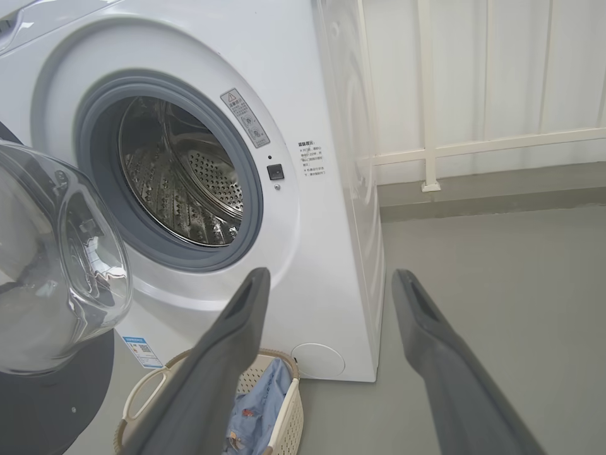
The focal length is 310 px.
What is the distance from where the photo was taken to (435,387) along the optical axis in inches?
2.69

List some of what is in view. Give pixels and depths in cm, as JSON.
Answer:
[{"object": "basket", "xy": [291, 411], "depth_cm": 47.3}, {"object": "white railing", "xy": [485, 139], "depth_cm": 121.1}]

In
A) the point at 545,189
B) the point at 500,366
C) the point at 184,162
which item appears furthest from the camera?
the point at 545,189

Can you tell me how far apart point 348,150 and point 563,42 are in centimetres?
109.5

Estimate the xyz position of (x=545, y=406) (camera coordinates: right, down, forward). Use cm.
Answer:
(42.7, 31.3, 49.0)

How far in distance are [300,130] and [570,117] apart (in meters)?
1.217

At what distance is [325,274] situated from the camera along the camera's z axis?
19.79 inches

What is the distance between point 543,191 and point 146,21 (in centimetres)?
122.8

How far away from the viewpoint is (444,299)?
79.4 cm

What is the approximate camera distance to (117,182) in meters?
0.618

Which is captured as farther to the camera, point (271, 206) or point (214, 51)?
point (271, 206)

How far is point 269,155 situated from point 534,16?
1.154 meters

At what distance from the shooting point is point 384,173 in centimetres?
140.5

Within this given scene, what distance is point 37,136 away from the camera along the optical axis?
543 mm

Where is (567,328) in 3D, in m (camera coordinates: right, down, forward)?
(0.574, 0.219, 0.618)

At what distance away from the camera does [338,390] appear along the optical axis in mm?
626

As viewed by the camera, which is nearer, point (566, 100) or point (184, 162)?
point (184, 162)

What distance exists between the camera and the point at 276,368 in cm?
55.7
